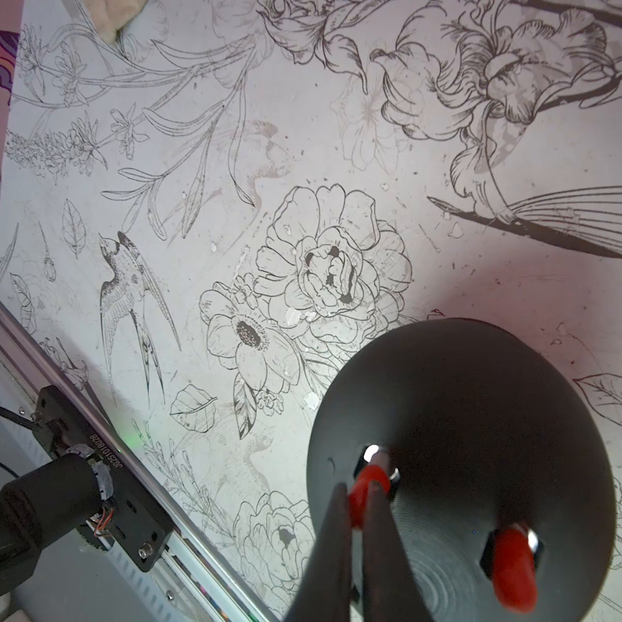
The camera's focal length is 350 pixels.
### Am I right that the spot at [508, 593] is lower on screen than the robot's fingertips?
yes

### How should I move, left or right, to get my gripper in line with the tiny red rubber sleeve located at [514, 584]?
right

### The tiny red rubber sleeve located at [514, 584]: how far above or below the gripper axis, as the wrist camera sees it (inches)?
0.2in down

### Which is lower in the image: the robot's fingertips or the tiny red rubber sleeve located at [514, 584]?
the tiny red rubber sleeve located at [514, 584]

